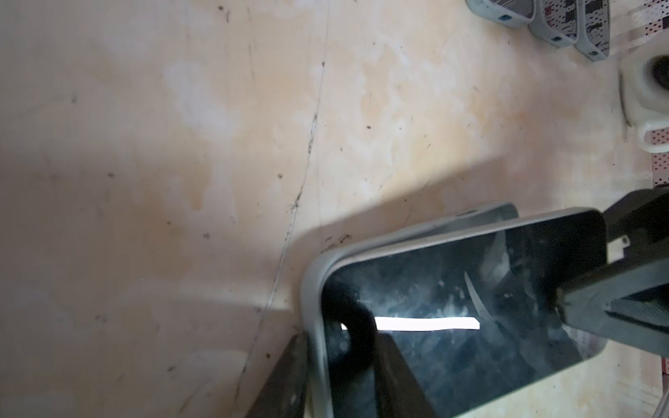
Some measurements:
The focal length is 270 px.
| true distance the spot at (x=136, y=391) to the spot at (x=240, y=70) | 9.3cm. |
| estimated 3D distance, the spot at (x=390, y=219) to the screen at (x=470, y=292) | 4.3cm. |
| the screen at (x=470, y=292) camera depth | 11.2cm. |
| depth reading for the spot at (x=240, y=70) | 8.9cm. |
